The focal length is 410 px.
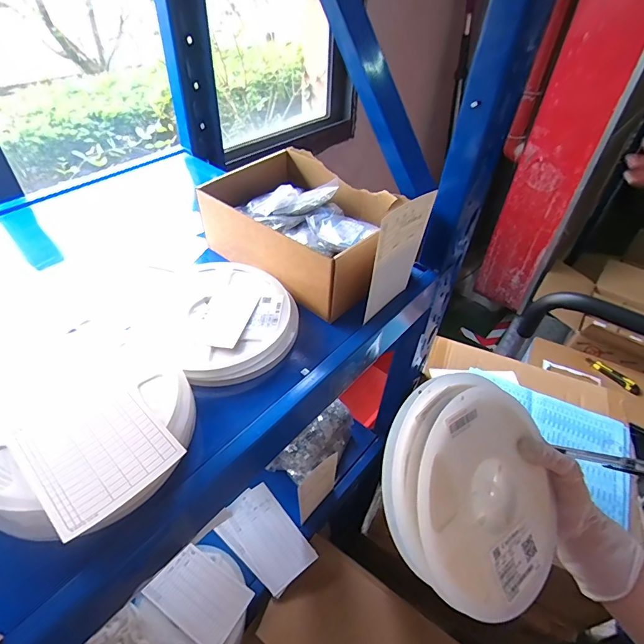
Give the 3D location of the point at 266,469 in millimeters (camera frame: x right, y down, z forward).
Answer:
(-113, 301, 838)

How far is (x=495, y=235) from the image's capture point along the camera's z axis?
74.22 inches

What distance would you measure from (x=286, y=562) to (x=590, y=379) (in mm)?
1293

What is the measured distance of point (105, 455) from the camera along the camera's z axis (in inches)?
12.80

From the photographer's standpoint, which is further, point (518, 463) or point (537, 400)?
point (537, 400)

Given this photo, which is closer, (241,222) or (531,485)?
(531,485)

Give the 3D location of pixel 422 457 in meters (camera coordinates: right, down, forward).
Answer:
(0.076, 0.103, 0.310)

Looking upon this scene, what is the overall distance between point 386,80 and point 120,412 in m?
0.512

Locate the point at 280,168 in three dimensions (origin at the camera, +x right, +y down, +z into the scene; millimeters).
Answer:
(-67, -246, 653)

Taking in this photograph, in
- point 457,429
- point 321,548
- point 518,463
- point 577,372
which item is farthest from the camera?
point 577,372

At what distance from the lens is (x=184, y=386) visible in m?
0.392

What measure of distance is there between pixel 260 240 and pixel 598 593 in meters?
0.491

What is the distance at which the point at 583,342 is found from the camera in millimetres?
1627

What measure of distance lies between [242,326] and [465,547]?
299 mm

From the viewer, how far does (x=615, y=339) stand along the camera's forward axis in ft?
5.056

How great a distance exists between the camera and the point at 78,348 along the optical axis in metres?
0.412

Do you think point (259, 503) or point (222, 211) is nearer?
point (222, 211)

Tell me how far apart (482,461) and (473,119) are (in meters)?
0.369

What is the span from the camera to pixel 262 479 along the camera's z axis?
0.824 m

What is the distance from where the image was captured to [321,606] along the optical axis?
2.224ft

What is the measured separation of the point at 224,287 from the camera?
1.666ft

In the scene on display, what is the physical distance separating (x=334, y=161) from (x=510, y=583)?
1.217 metres

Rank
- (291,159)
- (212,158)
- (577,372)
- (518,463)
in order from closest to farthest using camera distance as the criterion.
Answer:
(518,463), (291,159), (212,158), (577,372)
